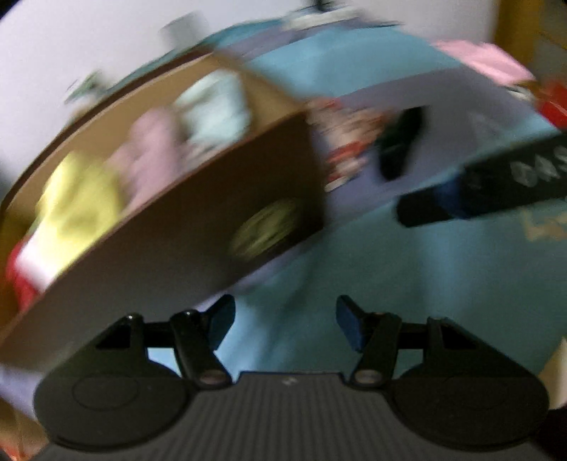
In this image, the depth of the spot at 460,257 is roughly 18.1 cm.
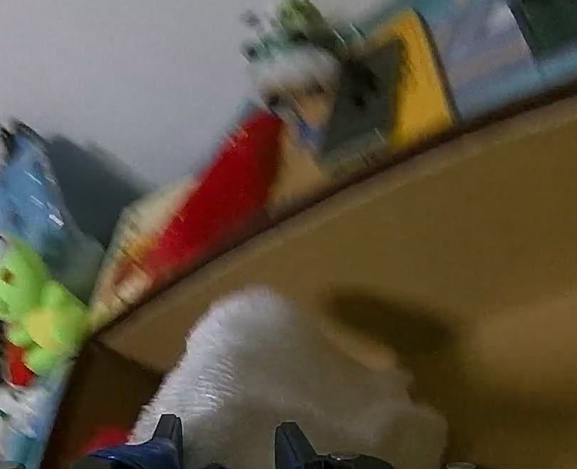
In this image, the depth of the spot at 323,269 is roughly 25.5 cm.
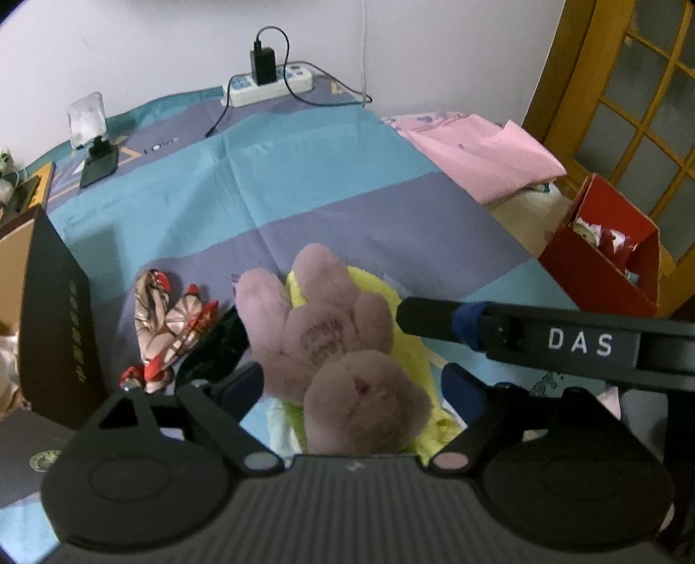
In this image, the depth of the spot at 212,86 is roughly 49.2 cm.
